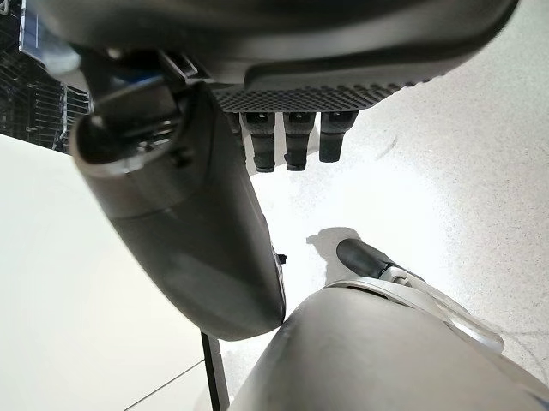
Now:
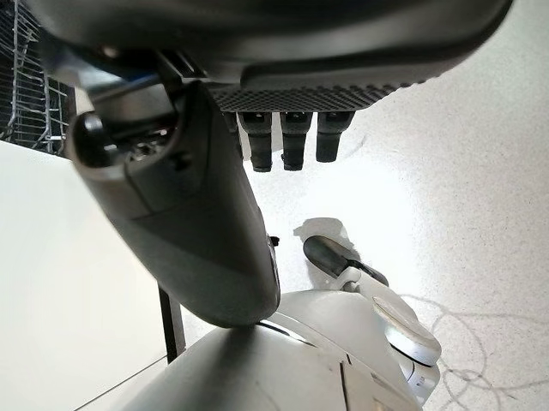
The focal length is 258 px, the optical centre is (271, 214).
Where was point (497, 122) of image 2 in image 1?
[535, 118]
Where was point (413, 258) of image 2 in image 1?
[453, 260]
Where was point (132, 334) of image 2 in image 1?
[172, 337]
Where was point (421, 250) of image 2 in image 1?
[462, 251]
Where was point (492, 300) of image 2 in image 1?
[541, 303]
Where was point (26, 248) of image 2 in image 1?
[80, 253]
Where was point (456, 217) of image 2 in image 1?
[498, 216]
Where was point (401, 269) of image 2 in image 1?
[441, 271]
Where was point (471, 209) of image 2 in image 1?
[514, 207]
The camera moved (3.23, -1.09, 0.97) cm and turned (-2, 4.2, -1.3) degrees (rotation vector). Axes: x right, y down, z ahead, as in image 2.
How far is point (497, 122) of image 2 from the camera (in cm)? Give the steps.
In image 1: (535, 118)
Lens distortion: small
Corrected for the turn = (535, 118) rotated by (2, -4.2, 1.3) degrees = (504, 120)
Disparity in x = 504 - 497 = 7 px, too small to triangulate
Depth ~ 56.2 cm
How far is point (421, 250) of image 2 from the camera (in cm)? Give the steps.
In image 1: (462, 251)
Lens distortion: small
Corrected for the turn = (462, 251) rotated by (2, -4.2, 1.3) degrees = (433, 244)
Disparity in x = 433 - 421 = 12 px
Pixels from centre = 433 - 271 = 162 px
Depth = (focal length * move right - pixels from centre * move ahead) / disparity = (258 * 3.23 - 162 * 0.97) / 12 = (833.34 - 157.14) / 12 = 676.2 / 12 = 56.4 cm
